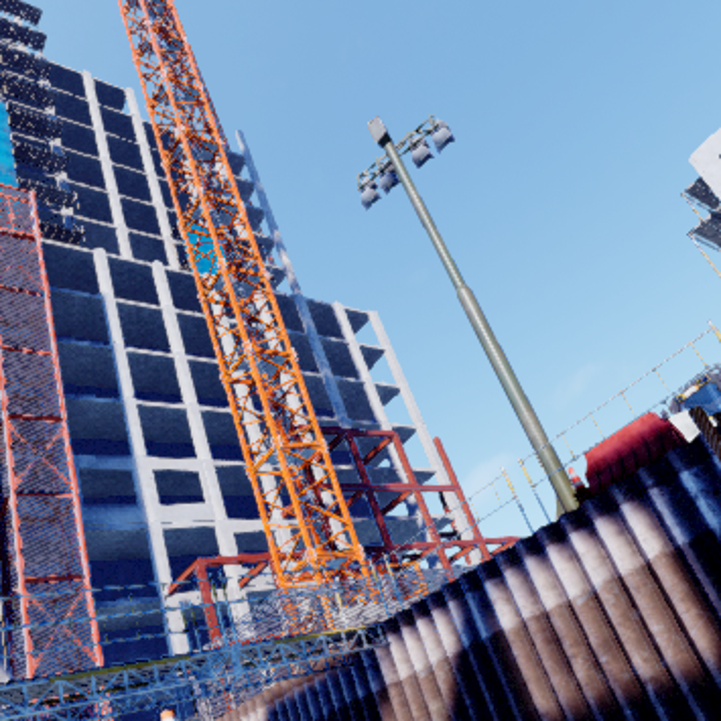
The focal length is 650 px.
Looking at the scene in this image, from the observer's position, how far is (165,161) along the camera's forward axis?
3829cm

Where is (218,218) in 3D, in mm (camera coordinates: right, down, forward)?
(-7707, -7306, 36003)

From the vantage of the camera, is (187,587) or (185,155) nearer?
(187,587)

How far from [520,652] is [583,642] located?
3.90 feet

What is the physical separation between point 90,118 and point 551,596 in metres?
64.1

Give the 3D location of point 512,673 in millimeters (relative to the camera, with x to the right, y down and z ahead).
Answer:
(2684, 5556, 10910)

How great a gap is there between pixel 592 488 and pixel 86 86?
6466 cm

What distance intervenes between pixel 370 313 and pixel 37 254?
1152 inches

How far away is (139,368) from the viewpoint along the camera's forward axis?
135 feet

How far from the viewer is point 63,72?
62.4 m

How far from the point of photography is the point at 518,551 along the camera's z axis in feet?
36.6

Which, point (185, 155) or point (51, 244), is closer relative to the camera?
point (185, 155)

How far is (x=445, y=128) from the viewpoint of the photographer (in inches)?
687

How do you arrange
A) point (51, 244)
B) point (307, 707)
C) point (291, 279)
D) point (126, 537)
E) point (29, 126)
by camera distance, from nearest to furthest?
point (307, 707) < point (126, 537) < point (51, 244) < point (29, 126) < point (291, 279)

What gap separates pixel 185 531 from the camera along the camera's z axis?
1354 inches

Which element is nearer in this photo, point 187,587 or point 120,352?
point 187,587

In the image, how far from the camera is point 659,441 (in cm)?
1017

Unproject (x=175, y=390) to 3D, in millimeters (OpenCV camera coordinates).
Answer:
(-12825, 2354, 44445)

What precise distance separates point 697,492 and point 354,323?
50417mm

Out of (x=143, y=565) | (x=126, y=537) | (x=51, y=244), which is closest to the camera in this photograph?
(x=126, y=537)

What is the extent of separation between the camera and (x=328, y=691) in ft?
47.8

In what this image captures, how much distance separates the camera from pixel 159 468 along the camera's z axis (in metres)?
35.3

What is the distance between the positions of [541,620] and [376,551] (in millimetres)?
25991
